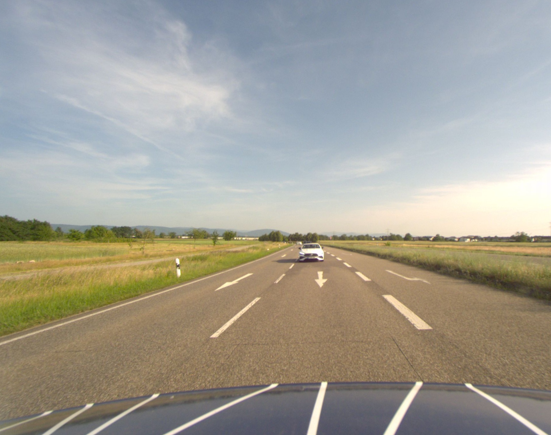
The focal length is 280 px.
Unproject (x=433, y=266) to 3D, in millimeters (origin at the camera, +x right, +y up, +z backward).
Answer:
(7761, -2332, -12453)

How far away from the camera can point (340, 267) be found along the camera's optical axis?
55.0 feet

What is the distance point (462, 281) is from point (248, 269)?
12349mm

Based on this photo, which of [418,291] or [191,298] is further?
[191,298]

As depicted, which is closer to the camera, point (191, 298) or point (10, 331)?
point (10, 331)

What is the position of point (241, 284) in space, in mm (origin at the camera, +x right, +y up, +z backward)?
(-1258, -2708, -11448)

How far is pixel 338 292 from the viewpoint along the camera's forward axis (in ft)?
28.3

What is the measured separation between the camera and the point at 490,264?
8.56m

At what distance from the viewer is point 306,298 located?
8.05 m

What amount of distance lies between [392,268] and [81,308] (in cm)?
1310

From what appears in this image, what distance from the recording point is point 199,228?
198 feet

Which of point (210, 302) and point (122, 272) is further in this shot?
point (122, 272)

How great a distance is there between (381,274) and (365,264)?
525 centimetres

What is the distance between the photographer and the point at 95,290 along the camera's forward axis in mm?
11342

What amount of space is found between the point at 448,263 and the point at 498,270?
3.70m

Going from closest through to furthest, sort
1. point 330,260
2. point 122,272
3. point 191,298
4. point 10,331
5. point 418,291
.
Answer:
point 10,331, point 418,291, point 191,298, point 122,272, point 330,260

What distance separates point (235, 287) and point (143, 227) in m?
32.0

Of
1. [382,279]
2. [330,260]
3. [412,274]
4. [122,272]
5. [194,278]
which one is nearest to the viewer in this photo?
[382,279]

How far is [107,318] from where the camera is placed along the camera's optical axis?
7.44 m

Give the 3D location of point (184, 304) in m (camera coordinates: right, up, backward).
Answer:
(-2.48, -2.50, -8.33)

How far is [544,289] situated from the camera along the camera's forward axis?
5.95 meters

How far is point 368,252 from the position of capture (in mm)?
28795

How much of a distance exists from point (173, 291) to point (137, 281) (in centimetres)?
385
